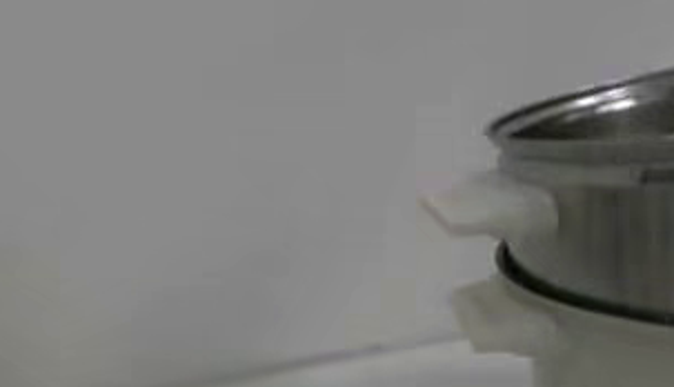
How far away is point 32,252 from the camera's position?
65.6 centimetres

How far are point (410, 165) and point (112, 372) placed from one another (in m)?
0.34

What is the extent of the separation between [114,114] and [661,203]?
0.48 metres

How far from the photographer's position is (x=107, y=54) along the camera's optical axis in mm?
639

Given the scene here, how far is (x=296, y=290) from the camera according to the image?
27.04 inches

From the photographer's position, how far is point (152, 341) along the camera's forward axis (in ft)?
2.23

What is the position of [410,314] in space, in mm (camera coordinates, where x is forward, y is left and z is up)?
(701, -66, -115)

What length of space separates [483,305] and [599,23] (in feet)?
1.23

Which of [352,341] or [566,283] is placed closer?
[566,283]

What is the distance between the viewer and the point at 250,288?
68.2 cm

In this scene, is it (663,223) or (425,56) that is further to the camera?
(425,56)

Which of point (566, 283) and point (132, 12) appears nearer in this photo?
point (566, 283)

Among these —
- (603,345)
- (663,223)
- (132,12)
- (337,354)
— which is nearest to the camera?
(663,223)

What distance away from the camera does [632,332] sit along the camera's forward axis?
316 mm

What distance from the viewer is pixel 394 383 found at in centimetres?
63.2

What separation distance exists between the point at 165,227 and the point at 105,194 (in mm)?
64

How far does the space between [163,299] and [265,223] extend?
0.12m

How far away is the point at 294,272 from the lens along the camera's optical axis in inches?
26.96

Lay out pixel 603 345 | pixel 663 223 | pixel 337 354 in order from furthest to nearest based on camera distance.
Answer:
pixel 337 354 → pixel 603 345 → pixel 663 223

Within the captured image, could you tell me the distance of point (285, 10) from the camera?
25.63 inches

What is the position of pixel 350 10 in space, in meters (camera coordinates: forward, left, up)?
(0.657, -0.008, 0.156)

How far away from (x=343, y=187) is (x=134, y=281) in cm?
21.4

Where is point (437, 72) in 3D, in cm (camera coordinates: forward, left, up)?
(67.2, -8.3, 10.3)
